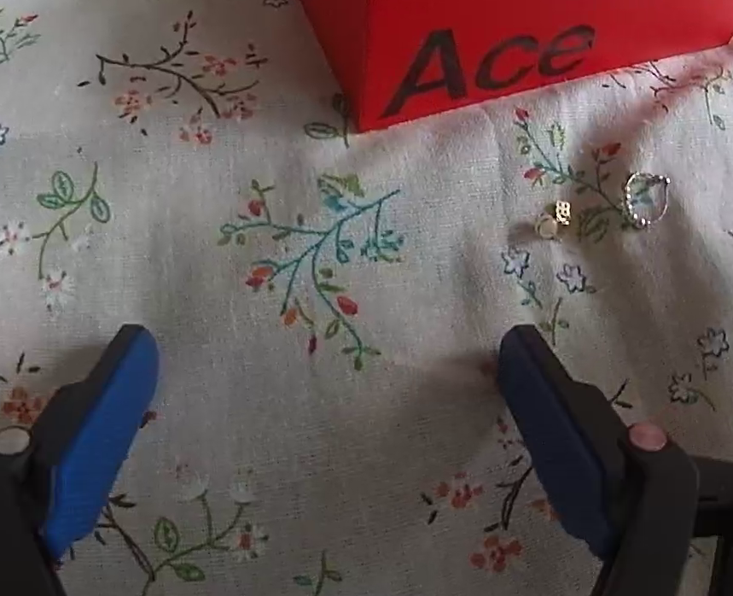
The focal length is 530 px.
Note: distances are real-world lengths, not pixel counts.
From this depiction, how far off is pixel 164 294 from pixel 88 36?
97 millimetres

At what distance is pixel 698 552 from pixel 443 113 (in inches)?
5.77

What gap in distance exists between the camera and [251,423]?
0.368ft

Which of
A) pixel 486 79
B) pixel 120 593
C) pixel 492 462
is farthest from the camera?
pixel 486 79

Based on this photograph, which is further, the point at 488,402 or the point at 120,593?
the point at 488,402

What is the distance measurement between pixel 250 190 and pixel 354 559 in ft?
0.305

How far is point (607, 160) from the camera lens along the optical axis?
144 millimetres

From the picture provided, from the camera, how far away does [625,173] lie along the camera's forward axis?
14.0 cm

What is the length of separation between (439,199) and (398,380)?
4.9cm

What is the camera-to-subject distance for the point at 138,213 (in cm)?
12.6

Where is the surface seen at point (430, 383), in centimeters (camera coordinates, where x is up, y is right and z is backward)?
(-2.0, 1.5, -12.1)

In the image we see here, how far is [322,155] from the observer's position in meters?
0.137

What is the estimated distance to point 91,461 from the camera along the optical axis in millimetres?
77

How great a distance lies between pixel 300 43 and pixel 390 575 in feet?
0.497

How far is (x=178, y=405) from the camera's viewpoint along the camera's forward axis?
111 mm

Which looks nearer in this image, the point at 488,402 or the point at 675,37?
the point at 488,402

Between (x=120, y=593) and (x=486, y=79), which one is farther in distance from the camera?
(x=486, y=79)

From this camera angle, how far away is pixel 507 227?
5.44 inches

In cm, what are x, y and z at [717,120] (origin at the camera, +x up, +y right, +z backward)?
(5.5, 12.6, -14.8)

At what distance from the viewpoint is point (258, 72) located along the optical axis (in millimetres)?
146

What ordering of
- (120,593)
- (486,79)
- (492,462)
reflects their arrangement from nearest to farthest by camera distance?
(120,593)
(492,462)
(486,79)

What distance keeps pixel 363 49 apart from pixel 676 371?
11.8 centimetres

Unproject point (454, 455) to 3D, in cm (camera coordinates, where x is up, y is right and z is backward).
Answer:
(-3.6, 2.0, -11.4)
